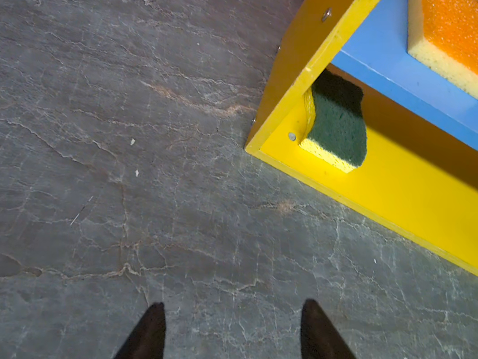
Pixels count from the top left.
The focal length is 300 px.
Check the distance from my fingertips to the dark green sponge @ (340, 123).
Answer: I'd put it at 27.7 centimetres.
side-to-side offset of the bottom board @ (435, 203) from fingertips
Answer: 24.6 centimetres to the right or so.
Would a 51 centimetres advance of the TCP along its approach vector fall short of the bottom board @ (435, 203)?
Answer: no
